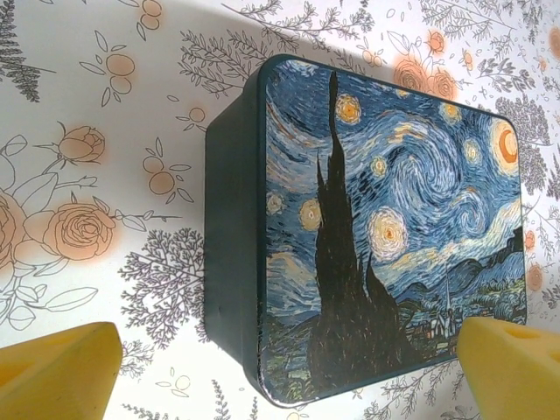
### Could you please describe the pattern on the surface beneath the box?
It is white with line-drawn plants and flowers, some of them tinted peach or orange.

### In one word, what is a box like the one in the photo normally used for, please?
Storage

### Is point (441, 361) less than 2.9 inches from the camera? Write 1 for yes and 0 for no.
0

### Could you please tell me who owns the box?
I'm afraid I can't tell from the photo who owns the box.

